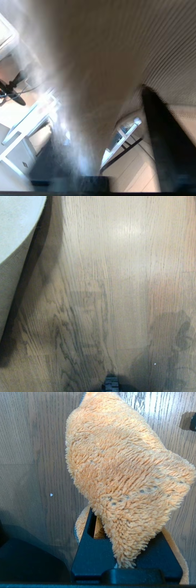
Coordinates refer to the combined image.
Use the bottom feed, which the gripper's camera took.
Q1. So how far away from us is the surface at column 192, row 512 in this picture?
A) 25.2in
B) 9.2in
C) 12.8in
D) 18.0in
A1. D

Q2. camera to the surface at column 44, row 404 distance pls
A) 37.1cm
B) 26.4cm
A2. A

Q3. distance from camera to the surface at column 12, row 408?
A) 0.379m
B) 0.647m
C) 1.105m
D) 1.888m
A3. A

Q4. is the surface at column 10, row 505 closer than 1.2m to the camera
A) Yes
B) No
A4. A

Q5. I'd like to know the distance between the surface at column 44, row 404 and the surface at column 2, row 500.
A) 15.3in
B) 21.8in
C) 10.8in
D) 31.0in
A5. C

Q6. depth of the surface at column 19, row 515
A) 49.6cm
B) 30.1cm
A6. A

